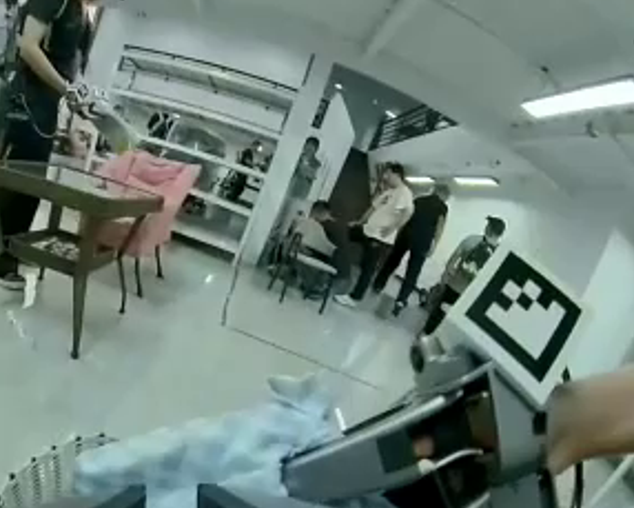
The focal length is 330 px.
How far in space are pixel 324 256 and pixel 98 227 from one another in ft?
7.32

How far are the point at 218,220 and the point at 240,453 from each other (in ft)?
12.56

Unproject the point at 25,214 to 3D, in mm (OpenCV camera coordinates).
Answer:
(-1244, -247, 1110)

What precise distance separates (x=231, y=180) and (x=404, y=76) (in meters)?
2.30

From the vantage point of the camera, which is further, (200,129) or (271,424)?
(200,129)

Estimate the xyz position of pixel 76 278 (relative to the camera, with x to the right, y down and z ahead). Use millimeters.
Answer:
(-831, 60, 969)

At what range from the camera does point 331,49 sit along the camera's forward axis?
3.79 meters

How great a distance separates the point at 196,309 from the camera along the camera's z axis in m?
1.95

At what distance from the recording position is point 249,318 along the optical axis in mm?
2208

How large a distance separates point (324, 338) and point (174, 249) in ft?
5.42

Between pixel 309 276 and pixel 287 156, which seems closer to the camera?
pixel 309 276

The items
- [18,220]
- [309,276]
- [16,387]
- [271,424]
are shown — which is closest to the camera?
[271,424]

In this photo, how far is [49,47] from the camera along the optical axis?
104.0cm

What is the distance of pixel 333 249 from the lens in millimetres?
3008

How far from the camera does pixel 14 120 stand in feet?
3.31

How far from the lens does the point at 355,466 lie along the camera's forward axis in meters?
0.16

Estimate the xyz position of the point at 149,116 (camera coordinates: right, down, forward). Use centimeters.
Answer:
(-175.5, -166.6, 345.5)

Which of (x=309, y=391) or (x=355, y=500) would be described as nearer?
(x=355, y=500)

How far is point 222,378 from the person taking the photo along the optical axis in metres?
1.38

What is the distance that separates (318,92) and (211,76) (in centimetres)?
116.3

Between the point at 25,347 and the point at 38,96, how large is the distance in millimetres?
1093

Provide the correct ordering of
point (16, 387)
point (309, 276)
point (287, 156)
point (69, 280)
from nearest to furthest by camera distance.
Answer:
point (16, 387) < point (69, 280) < point (309, 276) < point (287, 156)

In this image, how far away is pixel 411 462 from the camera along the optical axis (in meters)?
0.16
